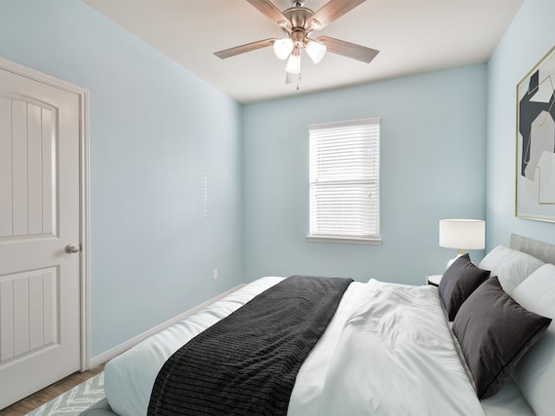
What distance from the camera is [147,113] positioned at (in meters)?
2.78

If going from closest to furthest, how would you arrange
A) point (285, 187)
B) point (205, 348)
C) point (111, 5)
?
point (205, 348), point (111, 5), point (285, 187)

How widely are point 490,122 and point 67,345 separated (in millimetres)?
4122

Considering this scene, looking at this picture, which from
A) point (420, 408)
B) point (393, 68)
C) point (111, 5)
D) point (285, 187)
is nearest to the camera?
point (420, 408)

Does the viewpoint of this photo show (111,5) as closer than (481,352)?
No

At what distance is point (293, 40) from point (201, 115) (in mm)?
1661

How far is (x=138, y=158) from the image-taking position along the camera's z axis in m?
2.67

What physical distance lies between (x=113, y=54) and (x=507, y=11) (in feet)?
10.1

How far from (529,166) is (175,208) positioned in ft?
9.78

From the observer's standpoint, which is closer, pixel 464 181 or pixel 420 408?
pixel 420 408

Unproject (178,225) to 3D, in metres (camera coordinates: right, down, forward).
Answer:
(-1.03, 0.19, 3.15)

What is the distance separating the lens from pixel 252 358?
47.9 inches

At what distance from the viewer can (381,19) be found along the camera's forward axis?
91.1 inches

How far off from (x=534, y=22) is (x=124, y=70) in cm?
307

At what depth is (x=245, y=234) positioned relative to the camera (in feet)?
14.1

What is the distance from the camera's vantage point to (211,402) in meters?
1.08

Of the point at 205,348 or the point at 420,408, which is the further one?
the point at 205,348

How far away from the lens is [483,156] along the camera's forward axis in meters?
3.08

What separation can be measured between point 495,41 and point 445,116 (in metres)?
0.77

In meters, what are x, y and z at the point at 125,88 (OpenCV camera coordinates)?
(-1.29, -1.02, 2.56)

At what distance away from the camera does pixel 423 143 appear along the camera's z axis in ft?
10.9

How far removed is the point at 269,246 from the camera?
4148mm

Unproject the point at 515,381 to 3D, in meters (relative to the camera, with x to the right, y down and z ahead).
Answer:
(0.86, 0.63, 1.06)
